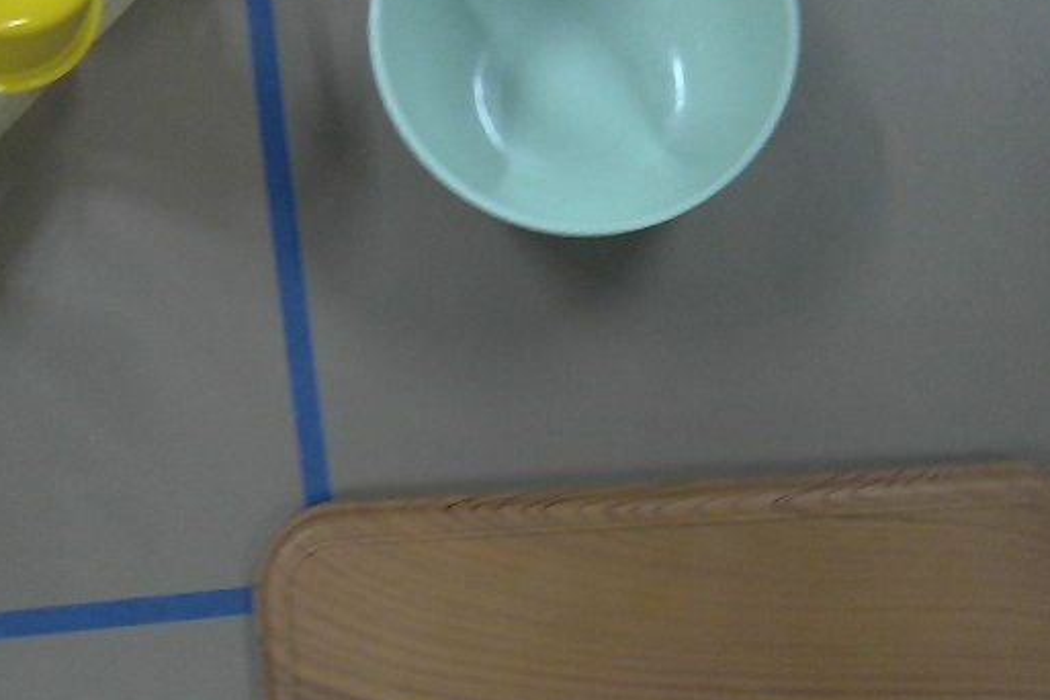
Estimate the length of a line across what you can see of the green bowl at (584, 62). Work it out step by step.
Actual span ≈ 13.1 cm
Edges: (375, 69), (795, 69)
Apparent span = 795 - 375 = 420 px
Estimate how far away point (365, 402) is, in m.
0.347
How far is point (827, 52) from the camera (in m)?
0.353
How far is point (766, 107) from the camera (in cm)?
29.9
